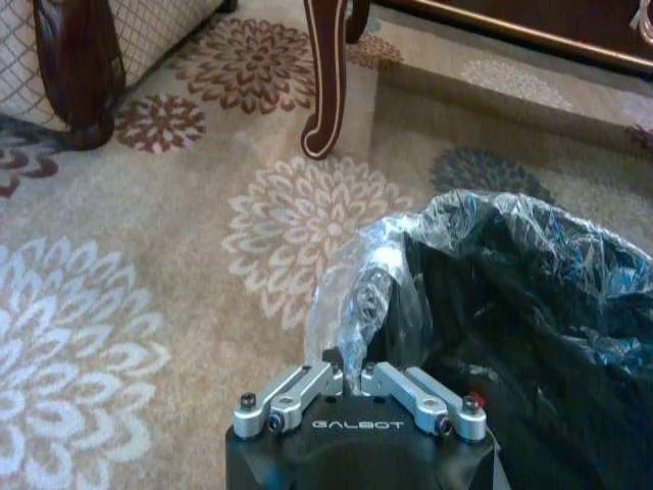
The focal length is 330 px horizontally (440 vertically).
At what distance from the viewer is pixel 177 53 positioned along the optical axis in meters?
1.02

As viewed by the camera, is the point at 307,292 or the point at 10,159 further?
the point at 10,159

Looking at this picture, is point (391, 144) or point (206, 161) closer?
point (206, 161)

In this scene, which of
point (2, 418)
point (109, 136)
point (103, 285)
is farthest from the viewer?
point (109, 136)

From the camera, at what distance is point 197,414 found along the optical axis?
17.69 inches

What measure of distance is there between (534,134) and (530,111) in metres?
0.14

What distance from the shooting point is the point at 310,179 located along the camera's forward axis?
77.9 cm

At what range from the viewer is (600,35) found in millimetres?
607

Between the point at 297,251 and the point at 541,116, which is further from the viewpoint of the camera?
the point at 541,116

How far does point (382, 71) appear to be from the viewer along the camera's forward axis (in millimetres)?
1195

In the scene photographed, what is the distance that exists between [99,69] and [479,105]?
3.649 ft

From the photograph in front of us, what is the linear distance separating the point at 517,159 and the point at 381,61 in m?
0.56

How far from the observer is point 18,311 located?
492 millimetres

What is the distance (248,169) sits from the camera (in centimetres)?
76.4

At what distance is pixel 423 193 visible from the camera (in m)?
0.82

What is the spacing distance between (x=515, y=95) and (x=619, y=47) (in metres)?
0.69

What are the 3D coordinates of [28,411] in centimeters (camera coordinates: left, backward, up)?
(38.7, -42.1, -16.0)

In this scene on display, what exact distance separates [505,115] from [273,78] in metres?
0.79

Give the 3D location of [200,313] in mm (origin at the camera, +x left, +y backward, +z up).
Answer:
(212, -537, -83)

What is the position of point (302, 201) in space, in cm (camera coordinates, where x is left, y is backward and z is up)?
(6.3, -73.1, 7.3)

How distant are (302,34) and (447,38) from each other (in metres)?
0.71

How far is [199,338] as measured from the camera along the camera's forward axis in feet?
1.68

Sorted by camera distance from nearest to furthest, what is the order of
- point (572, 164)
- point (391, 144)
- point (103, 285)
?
point (103, 285), point (391, 144), point (572, 164)
